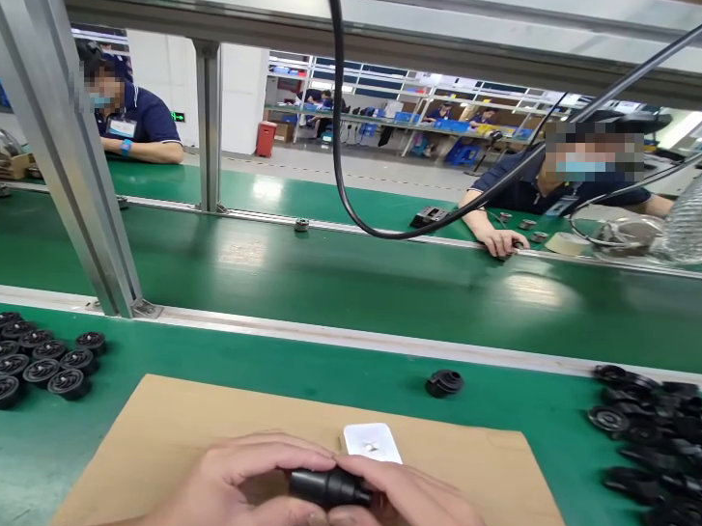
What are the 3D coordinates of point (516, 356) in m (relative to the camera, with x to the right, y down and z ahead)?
(0.249, 0.192, 0.549)

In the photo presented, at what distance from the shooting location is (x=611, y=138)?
3.229ft

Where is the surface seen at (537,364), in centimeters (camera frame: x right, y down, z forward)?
(27.8, 20.5, 54.9)

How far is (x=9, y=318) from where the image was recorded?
0.308 meters

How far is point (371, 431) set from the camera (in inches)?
13.25

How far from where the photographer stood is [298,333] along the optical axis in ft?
1.487

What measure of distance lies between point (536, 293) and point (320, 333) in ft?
2.046

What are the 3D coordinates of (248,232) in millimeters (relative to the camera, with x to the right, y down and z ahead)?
(-252, -98, 698)

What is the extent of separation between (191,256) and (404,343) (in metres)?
0.438

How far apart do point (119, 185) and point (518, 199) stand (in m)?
1.544

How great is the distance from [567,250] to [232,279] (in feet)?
3.175

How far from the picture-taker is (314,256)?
28.05 inches

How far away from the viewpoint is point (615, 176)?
3.353ft

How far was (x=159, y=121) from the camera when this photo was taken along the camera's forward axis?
2.975ft

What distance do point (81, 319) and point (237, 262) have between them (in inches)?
11.79

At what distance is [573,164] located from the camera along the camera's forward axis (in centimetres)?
109.6

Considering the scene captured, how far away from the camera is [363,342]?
472 mm
